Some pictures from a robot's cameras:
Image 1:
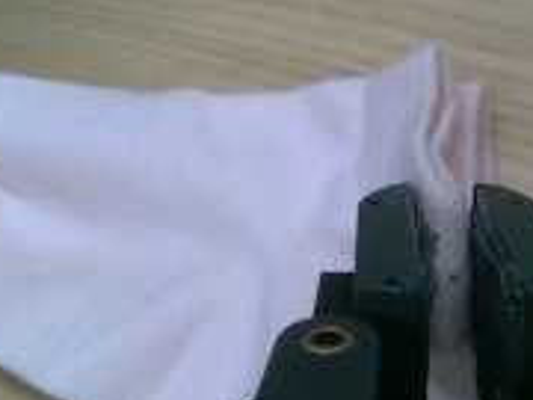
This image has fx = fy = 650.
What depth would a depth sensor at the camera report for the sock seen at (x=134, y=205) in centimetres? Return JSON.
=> {"result_cm": 15.0}
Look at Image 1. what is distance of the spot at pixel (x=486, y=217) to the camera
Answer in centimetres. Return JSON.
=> {"result_cm": 8.7}
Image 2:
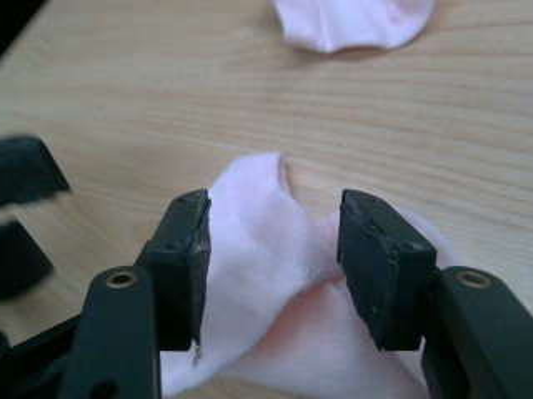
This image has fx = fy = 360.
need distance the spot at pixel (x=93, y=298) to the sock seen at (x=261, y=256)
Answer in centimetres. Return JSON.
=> {"result_cm": 6.2}
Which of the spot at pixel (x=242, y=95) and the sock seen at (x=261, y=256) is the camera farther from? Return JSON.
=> {"result": "spot at pixel (x=242, y=95)"}
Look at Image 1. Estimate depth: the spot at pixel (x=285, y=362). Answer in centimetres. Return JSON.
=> {"result_cm": 6.5}
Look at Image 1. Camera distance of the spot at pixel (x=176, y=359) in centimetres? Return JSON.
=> {"result_cm": 11.7}
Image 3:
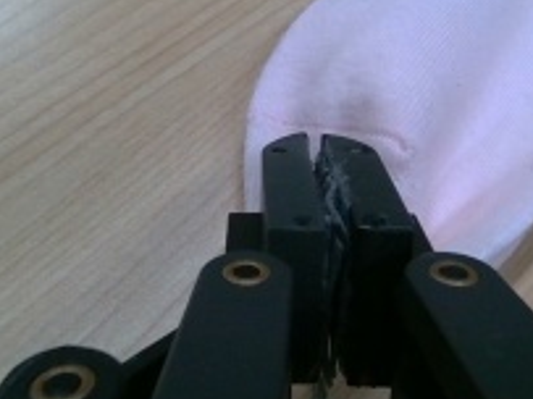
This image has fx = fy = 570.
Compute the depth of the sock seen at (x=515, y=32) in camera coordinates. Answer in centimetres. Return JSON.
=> {"result_cm": 13.4}
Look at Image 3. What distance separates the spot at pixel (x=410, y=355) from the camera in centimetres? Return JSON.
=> {"result_cm": 7.3}
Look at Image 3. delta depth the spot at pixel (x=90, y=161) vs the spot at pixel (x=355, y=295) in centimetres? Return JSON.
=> {"result_cm": 4.1}
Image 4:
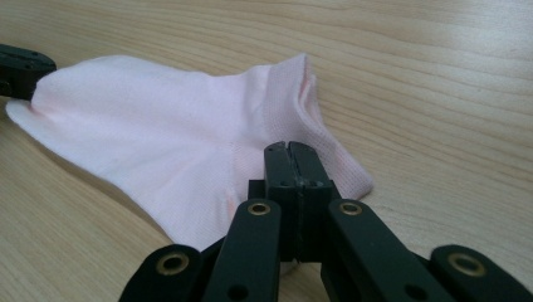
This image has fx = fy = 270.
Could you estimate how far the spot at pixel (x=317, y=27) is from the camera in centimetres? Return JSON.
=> {"result_cm": 16.3}
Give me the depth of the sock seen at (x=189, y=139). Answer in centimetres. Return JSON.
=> {"result_cm": 11.9}
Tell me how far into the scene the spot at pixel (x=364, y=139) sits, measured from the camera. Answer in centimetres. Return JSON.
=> {"result_cm": 11.9}
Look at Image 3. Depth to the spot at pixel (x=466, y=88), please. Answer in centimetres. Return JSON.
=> {"result_cm": 11.5}
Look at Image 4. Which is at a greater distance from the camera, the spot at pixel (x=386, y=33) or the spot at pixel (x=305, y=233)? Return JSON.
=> {"result": "spot at pixel (x=386, y=33)"}
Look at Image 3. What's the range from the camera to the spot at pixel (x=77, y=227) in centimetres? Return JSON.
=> {"result_cm": 11.1}
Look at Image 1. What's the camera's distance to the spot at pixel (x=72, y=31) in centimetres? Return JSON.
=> {"result_cm": 23.4}
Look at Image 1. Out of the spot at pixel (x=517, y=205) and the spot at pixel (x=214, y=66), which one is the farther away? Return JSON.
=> {"result": "spot at pixel (x=214, y=66)"}
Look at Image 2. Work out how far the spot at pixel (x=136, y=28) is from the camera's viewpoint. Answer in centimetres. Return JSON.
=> {"result_cm": 27.4}
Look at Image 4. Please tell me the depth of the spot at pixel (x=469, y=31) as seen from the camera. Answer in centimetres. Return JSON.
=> {"result_cm": 13.8}
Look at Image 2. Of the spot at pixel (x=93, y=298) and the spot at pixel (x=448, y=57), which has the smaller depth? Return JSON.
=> {"result": "spot at pixel (x=93, y=298)"}
